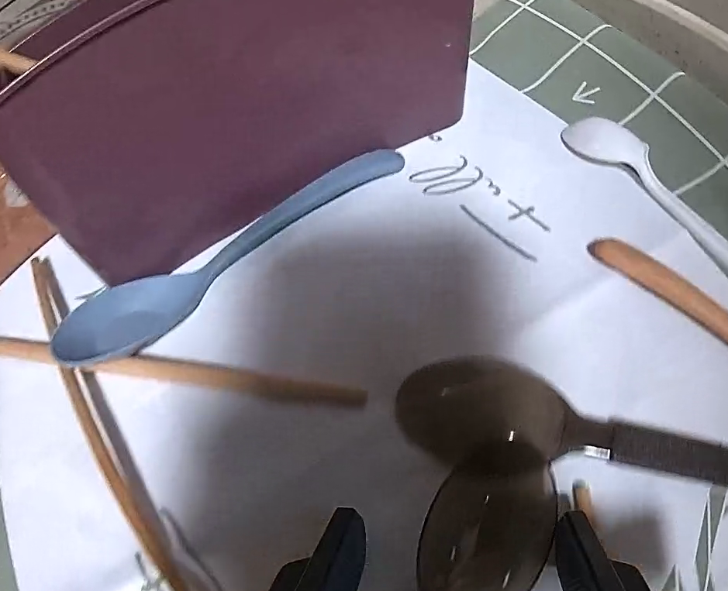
What's the camera's distance to the dark spoon at <488, 558>? Reply in plain English.
The dark spoon at <488, 558> lies at roughly 10.2 cm from the camera.
What's the camera's distance to the blue spoon at <146, 318>? Reply in plain English.
The blue spoon at <146, 318> lies at roughly 16.4 cm from the camera.
What's the camera's distance to the white spoon at <649, 179>? Reply in plain English.
The white spoon at <649, 179> lies at roughly 17.2 cm from the camera.
What's the camera's distance to the purple holder at <238, 102>? Reply in plain English.
The purple holder at <238, 102> lies at roughly 15.1 cm from the camera.
What's the camera's distance to point <449, 323>? Reply in plain English.
Point <449, 323> lies at roughly 14.9 cm from the camera.
What's the camera's distance to point <167, 166>? Reply in plain English.
Point <167, 166> lies at roughly 15.3 cm from the camera.
camera to point <243, 252> distance pls
Reply in plain English.
The image puts point <243, 252> at a depth of 18.1 cm.
